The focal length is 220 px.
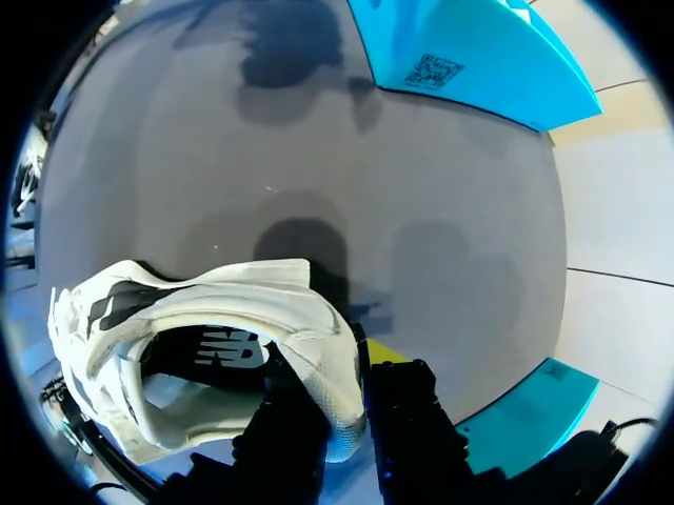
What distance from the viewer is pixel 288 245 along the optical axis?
0.16 meters

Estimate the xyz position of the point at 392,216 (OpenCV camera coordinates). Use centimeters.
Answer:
(3.3, -3.4, 17.4)

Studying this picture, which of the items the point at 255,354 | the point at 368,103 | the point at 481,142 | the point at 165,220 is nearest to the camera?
the point at 255,354

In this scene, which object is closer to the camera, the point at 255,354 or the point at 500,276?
the point at 255,354

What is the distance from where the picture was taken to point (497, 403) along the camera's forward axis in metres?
0.23

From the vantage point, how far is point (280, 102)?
146 mm

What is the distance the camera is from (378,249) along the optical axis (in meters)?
0.17

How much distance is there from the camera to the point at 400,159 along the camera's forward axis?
17.2 centimetres

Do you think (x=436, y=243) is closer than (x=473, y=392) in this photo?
Yes

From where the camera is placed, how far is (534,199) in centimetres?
21.7

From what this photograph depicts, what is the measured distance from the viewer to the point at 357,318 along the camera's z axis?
0.17 metres

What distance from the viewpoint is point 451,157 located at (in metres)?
0.18

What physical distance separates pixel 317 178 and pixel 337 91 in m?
0.09

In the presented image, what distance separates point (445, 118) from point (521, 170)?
0.433ft

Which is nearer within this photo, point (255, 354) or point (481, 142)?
point (255, 354)

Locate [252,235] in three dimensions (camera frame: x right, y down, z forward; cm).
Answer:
(-7.3, -1.8, 15.2)

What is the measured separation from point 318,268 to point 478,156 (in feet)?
0.66

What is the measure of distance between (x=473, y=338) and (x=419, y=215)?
0.484ft

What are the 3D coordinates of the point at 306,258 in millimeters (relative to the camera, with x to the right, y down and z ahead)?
(-33, 0, 162)

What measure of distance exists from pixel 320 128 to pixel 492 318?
25.9 cm

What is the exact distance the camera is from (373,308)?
176 mm

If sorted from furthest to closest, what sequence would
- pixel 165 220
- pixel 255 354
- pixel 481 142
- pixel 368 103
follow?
pixel 481 142 → pixel 368 103 → pixel 165 220 → pixel 255 354

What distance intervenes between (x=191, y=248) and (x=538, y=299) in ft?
1.36
